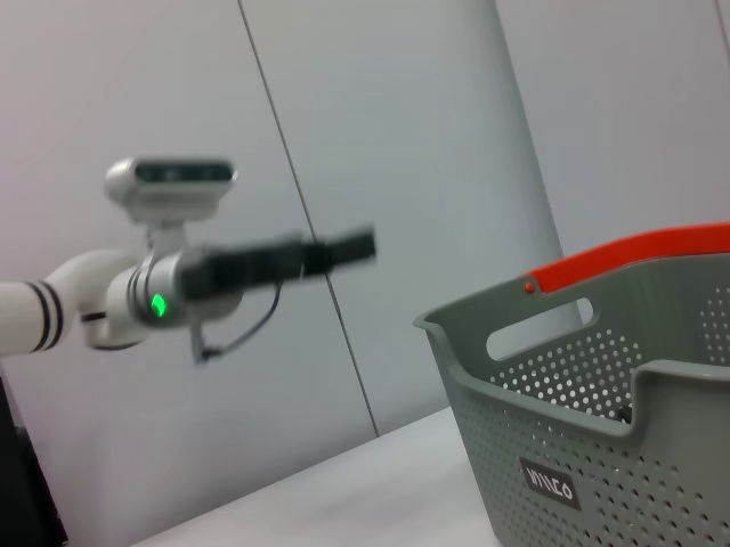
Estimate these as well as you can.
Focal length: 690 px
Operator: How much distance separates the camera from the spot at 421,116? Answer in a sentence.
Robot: The spot at 421,116 is at a depth of 0.943 m.
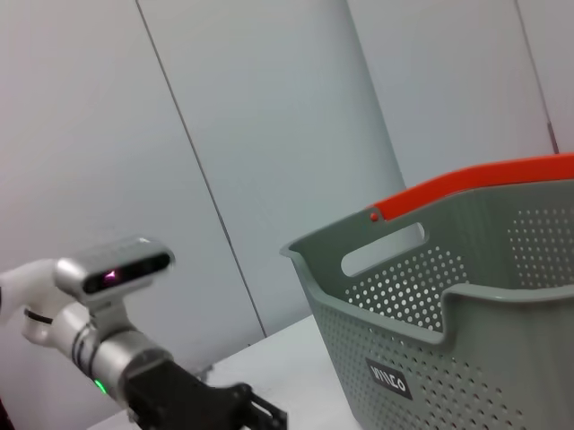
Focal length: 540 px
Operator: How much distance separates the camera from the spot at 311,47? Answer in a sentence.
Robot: The spot at 311,47 is at a depth of 0.931 m.
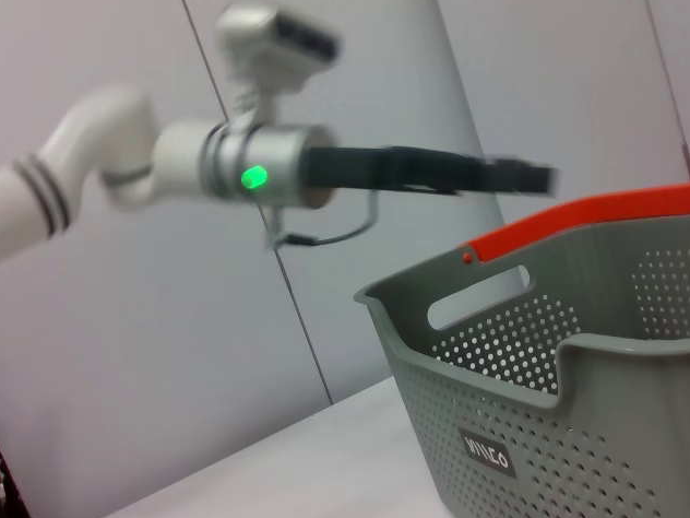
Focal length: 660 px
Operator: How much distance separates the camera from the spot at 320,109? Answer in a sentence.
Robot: The spot at 320,109 is at a depth of 0.908 m.
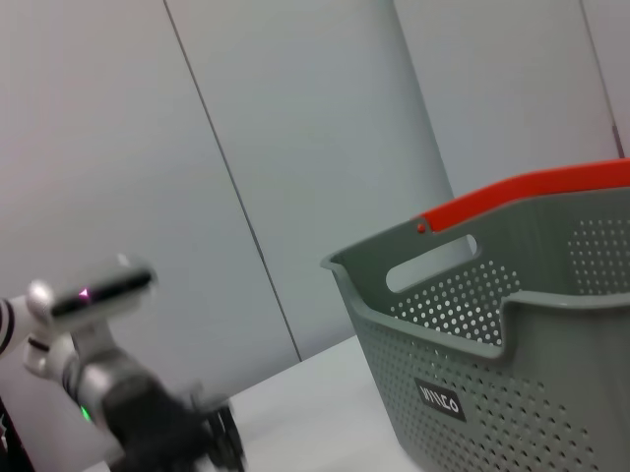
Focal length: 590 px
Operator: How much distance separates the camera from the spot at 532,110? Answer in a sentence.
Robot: The spot at 532,110 is at a depth of 0.700 m.
